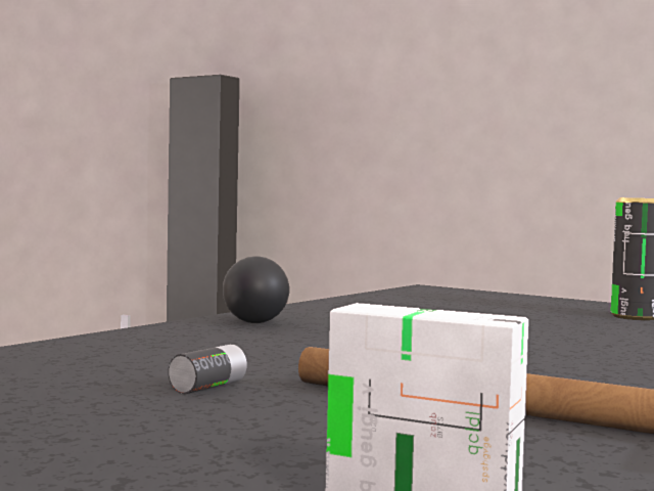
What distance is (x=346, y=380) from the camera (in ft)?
1.199

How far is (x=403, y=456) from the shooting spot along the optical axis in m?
0.357

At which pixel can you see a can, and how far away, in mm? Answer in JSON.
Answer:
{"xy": [634, 260], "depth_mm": 977}

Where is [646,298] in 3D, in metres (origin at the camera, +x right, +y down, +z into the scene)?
(0.349, 0.058, 0.977)

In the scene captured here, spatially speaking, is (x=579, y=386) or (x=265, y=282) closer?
(x=579, y=386)

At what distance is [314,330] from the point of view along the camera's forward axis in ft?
2.796

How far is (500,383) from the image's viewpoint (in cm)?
33.8

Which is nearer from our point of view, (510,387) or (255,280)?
(510,387)

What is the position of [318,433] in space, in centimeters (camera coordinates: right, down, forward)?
(-0.5, 10.4, 49.5)

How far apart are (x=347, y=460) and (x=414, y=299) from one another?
76.3cm

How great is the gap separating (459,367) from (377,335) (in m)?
0.036

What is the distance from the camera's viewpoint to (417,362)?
0.352 meters

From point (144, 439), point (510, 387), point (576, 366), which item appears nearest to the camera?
point (510, 387)

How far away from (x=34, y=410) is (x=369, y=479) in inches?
9.92

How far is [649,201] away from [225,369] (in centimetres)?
57.8

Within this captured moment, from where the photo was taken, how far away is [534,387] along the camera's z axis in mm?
533

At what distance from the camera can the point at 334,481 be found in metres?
0.370

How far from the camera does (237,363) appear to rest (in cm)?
60.5

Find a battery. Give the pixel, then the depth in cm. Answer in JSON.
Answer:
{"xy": [206, 368], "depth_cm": 58.0}

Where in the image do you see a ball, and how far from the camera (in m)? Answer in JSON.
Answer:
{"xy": [255, 289], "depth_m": 0.856}
